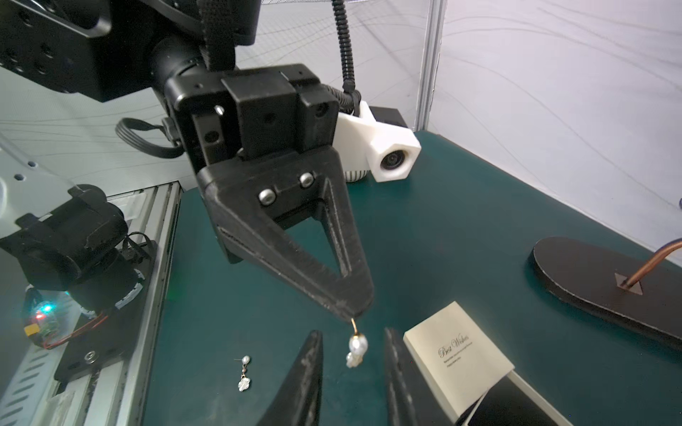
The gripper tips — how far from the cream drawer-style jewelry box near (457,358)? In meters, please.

around 0.221 meters

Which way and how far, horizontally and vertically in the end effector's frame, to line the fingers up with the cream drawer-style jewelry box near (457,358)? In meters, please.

right: 0.118 meters, down: 0.158 meters

